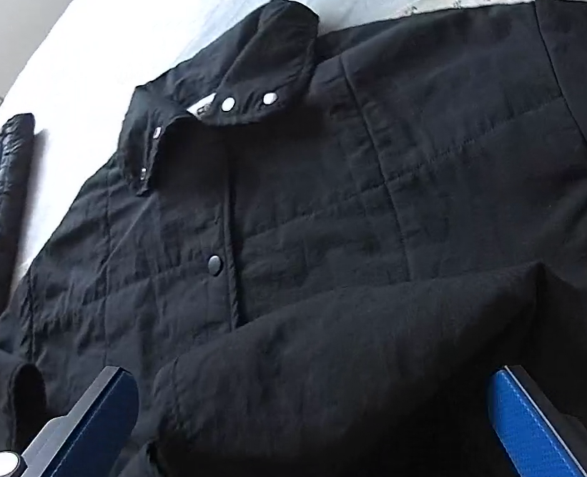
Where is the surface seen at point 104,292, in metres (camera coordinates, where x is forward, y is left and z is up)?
(0.410, 0.190, -0.054)

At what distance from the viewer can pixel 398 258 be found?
0.264m

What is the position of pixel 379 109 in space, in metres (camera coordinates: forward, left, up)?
(0.315, -0.064, 0.096)

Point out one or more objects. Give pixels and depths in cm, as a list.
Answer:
- black jacket (385,208): 28.2 cm

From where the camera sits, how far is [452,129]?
0.262m

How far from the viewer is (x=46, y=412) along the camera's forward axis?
1.257ft

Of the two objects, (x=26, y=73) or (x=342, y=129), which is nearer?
(x=342, y=129)

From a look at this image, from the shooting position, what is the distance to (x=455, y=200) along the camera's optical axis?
24.5cm

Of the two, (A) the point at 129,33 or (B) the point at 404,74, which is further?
(A) the point at 129,33

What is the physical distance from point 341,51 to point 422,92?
0.343 feet

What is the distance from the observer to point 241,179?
369mm

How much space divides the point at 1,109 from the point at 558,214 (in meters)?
1.406

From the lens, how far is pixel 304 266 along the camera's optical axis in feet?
0.998

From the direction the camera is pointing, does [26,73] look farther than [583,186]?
Yes

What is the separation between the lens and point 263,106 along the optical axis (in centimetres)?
36.2

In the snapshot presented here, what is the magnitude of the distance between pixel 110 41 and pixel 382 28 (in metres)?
0.628

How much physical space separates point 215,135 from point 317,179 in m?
0.118

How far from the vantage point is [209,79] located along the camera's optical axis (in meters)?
0.435
